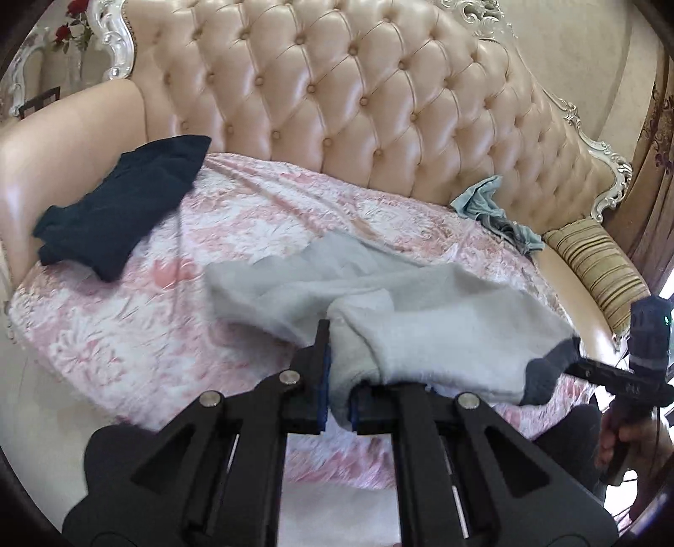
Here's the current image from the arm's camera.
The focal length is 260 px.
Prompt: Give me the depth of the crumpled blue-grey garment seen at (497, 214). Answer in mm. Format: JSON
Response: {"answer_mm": 668}

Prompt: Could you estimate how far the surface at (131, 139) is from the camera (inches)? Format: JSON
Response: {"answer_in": 16.4}

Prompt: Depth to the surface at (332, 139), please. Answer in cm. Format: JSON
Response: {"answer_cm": 58.6}

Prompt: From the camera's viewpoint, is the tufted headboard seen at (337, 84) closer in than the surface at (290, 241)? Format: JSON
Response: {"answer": false}

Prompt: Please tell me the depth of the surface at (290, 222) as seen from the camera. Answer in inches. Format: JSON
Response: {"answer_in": 16.4}

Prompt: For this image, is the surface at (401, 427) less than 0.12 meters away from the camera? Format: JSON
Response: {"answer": true}

